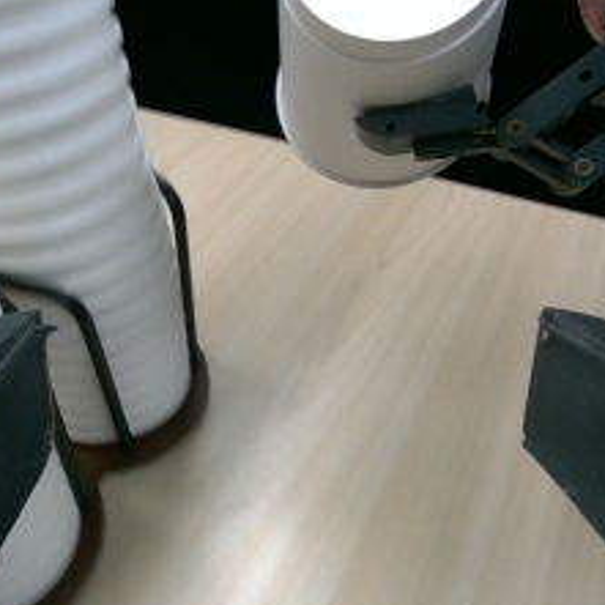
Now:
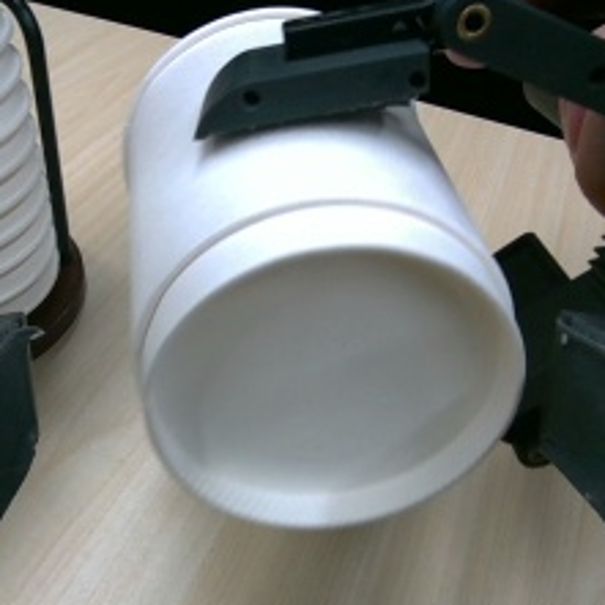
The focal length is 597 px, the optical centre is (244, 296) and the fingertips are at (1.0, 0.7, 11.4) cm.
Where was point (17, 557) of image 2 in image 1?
out of view
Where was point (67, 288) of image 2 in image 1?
[196, 393]
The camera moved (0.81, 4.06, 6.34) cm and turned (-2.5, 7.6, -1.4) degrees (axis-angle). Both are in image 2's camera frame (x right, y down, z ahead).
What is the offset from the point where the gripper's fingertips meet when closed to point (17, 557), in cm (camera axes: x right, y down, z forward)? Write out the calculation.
Match in image 1: out of view, so can't triangulate
Depth by eye ≈ 20.0 cm
Right of the camera = (x − centre x) × depth / focal length = (17 − 244) × 20.0 / 597 = -7.6 cm
Down from the camera = (y − centre y) × depth / focal length = (557 − 296) × 20.0 / 597 = 8.7 cm
Offset = (right, down, depth) − fingertips = (-7.6, 8.7, 20.0) − (1.0, 0.7, 11.4) = (-8.6, 8.0, 8.6) cm
Between the fingers? no
